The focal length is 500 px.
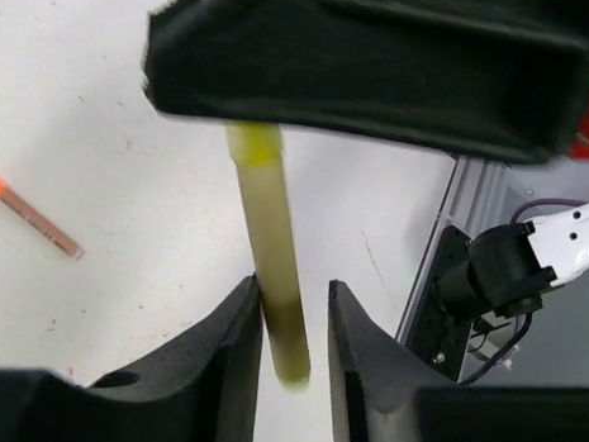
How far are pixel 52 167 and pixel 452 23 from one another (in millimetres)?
435

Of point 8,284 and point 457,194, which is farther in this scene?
point 457,194

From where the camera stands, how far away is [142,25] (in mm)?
563

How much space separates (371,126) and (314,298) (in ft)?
1.391

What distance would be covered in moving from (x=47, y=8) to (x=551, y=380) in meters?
0.723

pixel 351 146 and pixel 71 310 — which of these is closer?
pixel 71 310

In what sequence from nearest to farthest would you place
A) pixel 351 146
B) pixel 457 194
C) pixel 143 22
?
pixel 143 22 → pixel 351 146 → pixel 457 194

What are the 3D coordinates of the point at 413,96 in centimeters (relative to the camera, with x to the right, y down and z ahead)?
(2.3, -2.4, 9.6)

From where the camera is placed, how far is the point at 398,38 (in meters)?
0.090

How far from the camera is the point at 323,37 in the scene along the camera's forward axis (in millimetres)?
88

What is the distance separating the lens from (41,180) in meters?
0.439

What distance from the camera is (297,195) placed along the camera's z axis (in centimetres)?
55.7

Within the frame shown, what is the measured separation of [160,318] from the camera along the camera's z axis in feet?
1.416

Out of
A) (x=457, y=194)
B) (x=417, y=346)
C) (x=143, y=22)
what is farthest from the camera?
(x=457, y=194)

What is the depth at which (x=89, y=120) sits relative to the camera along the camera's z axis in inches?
19.04

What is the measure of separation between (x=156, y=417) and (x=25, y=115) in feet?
1.569

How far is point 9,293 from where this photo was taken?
39.0cm

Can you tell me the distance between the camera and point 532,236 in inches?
17.53

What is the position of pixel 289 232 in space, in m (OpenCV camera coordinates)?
(-0.001, 0.003, 0.123)

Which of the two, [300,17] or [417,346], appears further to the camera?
[417,346]

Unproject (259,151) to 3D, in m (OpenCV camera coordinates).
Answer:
(-0.007, -0.015, 0.106)

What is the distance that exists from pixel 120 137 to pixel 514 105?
45.1 centimetres

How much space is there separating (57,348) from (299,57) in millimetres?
373
